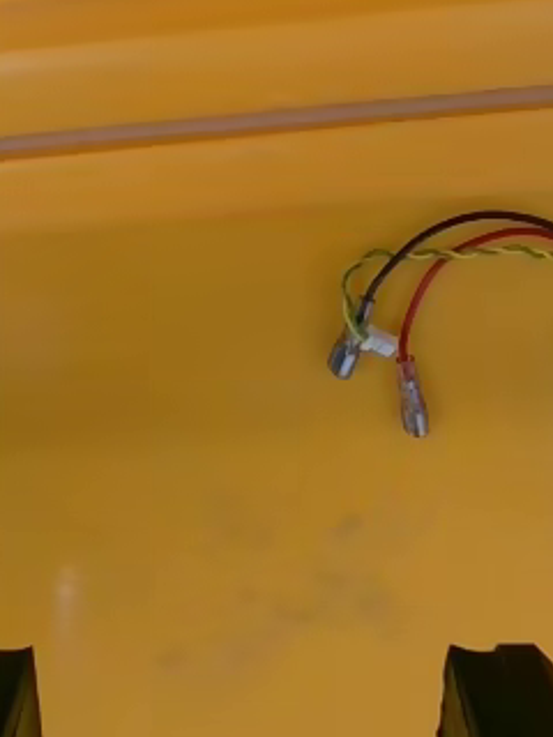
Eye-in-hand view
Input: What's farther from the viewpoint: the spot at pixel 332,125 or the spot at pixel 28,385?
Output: spot at pixel 28,385
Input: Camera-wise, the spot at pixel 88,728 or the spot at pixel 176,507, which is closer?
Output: spot at pixel 176,507
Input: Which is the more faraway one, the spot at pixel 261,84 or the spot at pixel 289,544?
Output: spot at pixel 289,544
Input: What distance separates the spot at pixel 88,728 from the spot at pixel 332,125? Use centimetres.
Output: 23.2
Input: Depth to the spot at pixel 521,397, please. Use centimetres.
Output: 25.1
